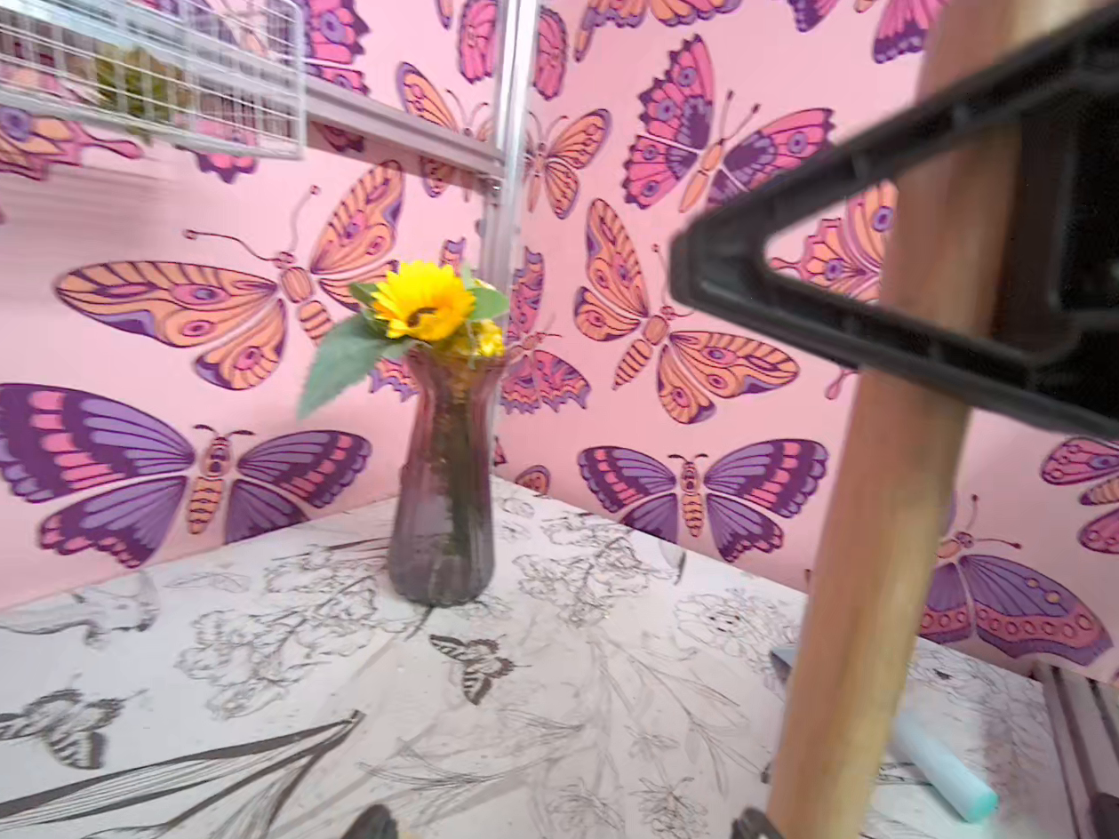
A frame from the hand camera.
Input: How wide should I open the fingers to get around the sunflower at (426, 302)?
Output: 6.7 centimeters
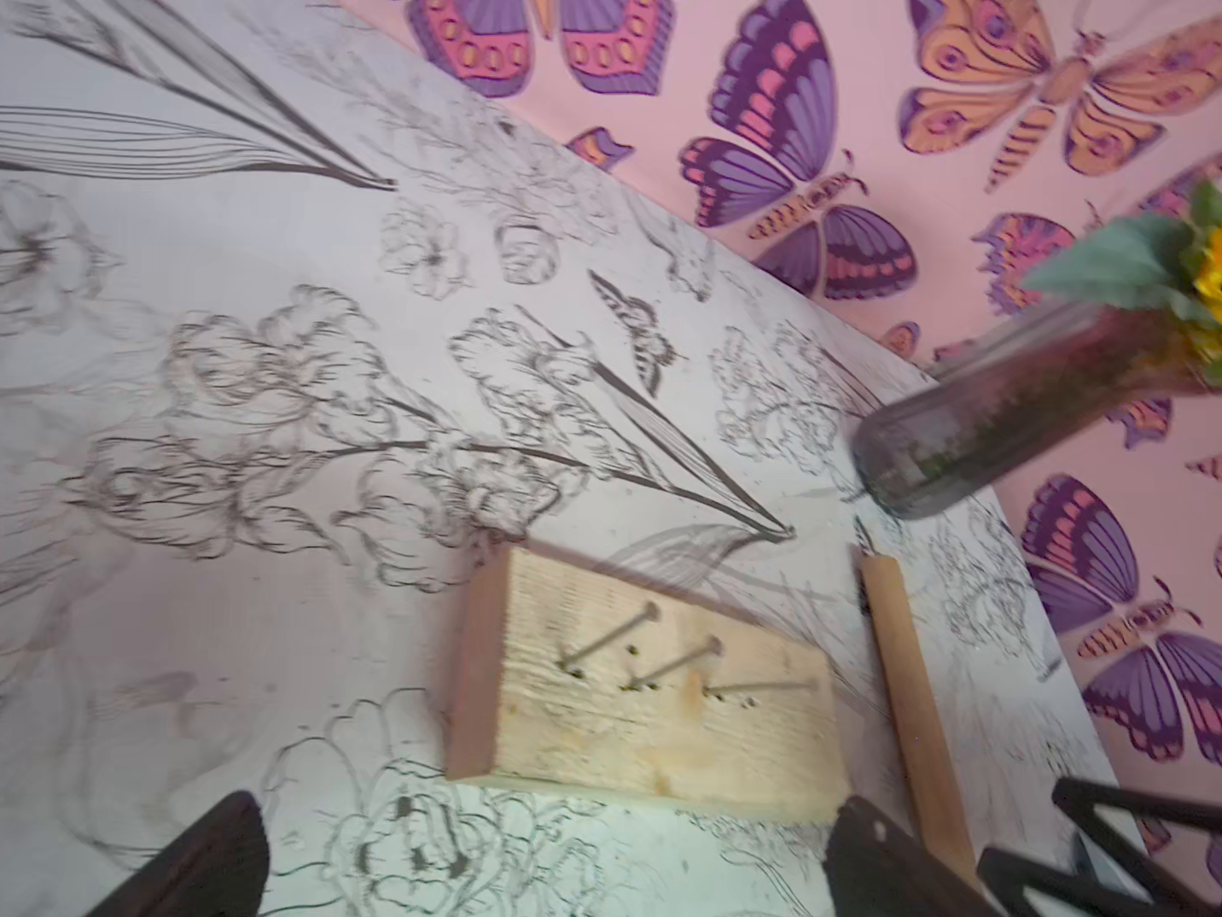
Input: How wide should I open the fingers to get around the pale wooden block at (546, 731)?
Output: 8.2 centimeters
